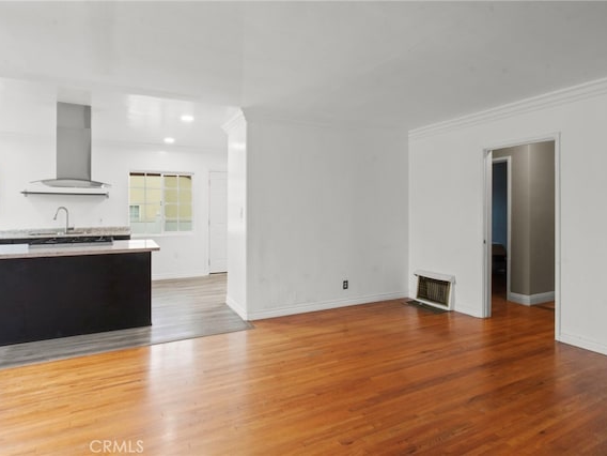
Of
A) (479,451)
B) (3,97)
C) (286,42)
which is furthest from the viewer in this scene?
(3,97)

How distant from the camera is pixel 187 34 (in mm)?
2484

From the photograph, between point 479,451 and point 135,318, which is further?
point 135,318

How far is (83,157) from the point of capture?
4355mm

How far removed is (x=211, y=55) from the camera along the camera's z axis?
9.22ft

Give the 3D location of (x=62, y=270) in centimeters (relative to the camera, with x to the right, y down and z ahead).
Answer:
(-248, 43, 369)

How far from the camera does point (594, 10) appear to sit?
7.28ft

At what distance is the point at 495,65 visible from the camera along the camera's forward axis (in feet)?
9.89

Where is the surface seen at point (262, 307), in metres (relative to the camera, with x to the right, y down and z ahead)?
(-0.51, 0.97, 4.44)

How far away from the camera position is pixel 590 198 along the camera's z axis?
344cm

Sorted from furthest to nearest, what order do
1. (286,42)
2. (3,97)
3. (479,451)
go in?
(3,97) → (286,42) → (479,451)

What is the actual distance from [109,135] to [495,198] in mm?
6994

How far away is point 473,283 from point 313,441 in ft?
10.7

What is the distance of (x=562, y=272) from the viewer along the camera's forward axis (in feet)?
12.0

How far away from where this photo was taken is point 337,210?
490cm

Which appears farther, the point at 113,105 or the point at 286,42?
the point at 113,105

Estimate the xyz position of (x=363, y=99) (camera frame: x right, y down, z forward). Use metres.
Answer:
(0.64, -1.38, 3.90)

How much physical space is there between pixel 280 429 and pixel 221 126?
4.12m

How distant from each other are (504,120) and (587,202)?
4.16 ft

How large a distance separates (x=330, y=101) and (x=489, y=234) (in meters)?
2.52

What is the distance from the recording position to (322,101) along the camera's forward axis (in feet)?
12.9

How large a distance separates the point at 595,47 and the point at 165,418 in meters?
3.95

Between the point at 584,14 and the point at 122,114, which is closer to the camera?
the point at 584,14
